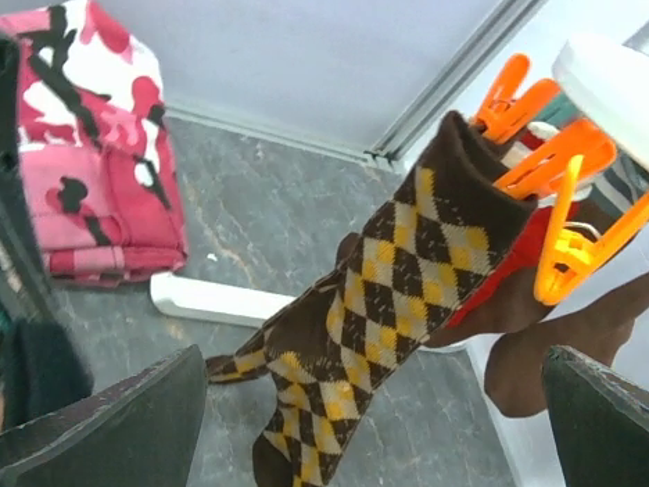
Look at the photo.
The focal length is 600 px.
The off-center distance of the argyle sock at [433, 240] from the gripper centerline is 1.1 in right.
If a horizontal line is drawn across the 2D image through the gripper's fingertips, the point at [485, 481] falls below it.
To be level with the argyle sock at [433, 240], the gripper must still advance 5.0 in.
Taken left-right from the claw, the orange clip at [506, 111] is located 2.6 in right.
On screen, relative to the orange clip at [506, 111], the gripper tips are lower.
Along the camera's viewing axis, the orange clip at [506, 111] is 12.0 in out.
